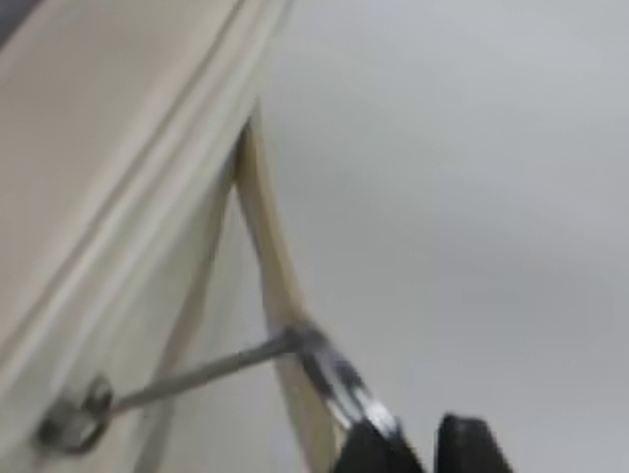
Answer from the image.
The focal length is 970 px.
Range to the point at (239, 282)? 11.7 inches from the camera.
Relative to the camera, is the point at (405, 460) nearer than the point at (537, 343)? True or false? True.
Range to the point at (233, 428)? Roughly 10.7 inches.
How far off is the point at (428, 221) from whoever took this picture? The depth is 12.4 inches.
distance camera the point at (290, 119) Estimated at 13.1 inches.
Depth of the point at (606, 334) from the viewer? The point at (606, 334) sits about 11.8 inches away.
